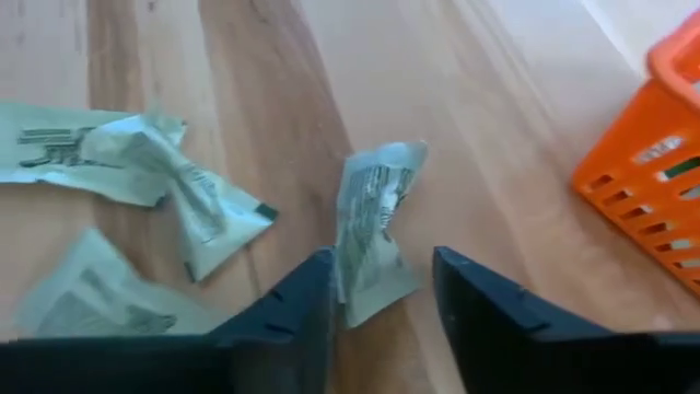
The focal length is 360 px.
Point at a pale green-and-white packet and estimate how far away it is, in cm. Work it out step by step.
Location: (375, 275)
Endpoints: (373, 314), (383, 145)
Size in the image = sqrt((383 - 373)**2 + (314 - 145)**2) = 169 px
True size ~ 5.1 cm
Distance = focal length * true size / size in the image = 360 * 5.1 / 169 = 10.9 cm
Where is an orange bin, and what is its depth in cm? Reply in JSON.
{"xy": [638, 173], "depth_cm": 10.2}
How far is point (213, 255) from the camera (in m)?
0.105
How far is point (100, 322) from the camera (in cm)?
9.7
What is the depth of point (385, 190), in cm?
10.6
